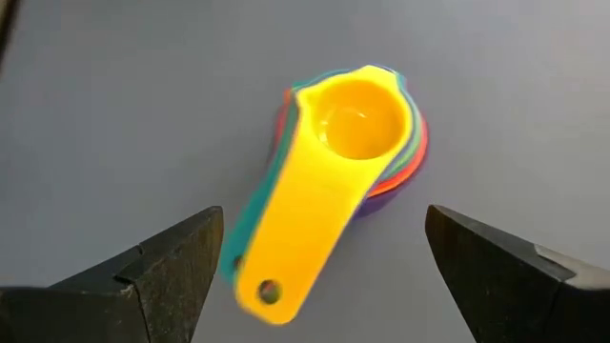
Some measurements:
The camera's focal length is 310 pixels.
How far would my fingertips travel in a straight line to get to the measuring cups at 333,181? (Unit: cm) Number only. 3.2
